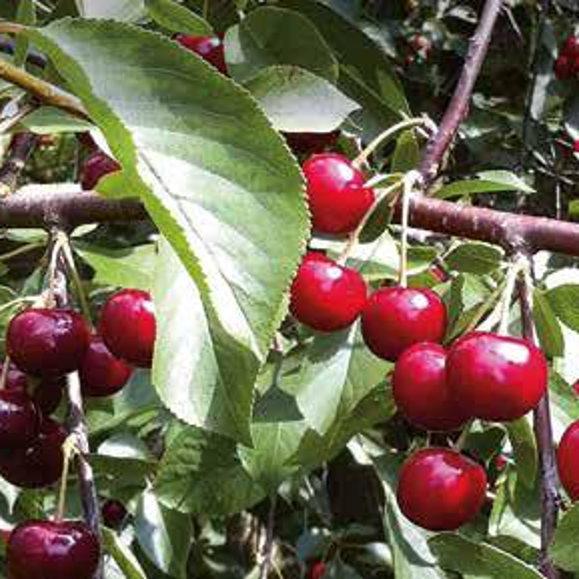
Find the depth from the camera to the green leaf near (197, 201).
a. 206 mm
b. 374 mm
b
